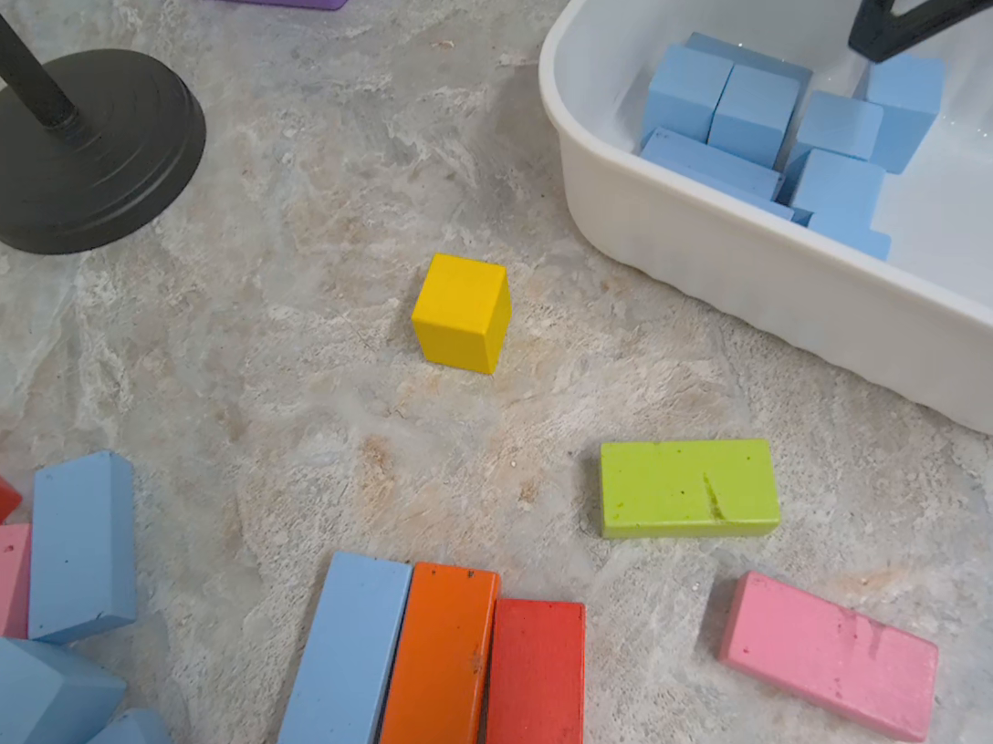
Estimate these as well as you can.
Scanning the photo from the right edge inward, does the orange block at (430,729) show up later than the pink block at (801,642)?
Options: yes | no
yes
Split the photo with one vertical cut so the orange block at (430,729) and the pink block at (801,642) land in different parts: is the pink block at (801,642) in the left or right part?
Options: left | right
right
